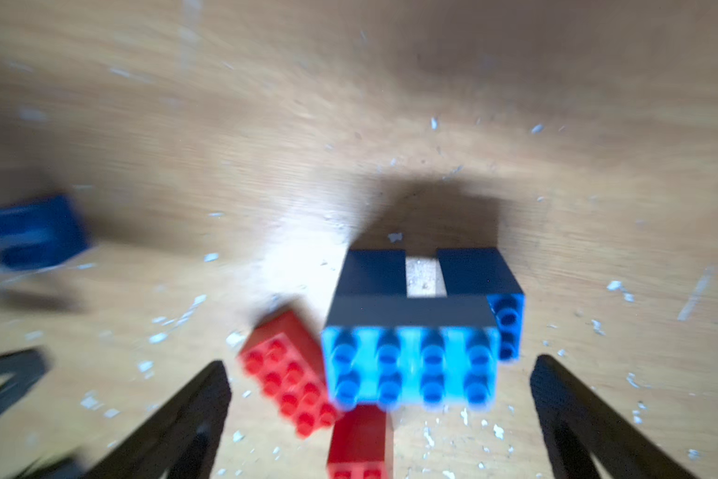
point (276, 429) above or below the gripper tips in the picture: Below
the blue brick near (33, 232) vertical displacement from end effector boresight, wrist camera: Up: 0.005 metres
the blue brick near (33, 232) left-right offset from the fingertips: Left: 0.167 metres
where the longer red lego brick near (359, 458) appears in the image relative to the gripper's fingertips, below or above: Below
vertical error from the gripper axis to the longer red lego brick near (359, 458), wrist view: Down: 0.098 metres
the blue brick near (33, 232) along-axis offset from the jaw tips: 0.066 metres
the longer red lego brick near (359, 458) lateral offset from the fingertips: Left: 0.008 metres
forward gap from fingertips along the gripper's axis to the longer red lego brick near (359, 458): 0.026 metres
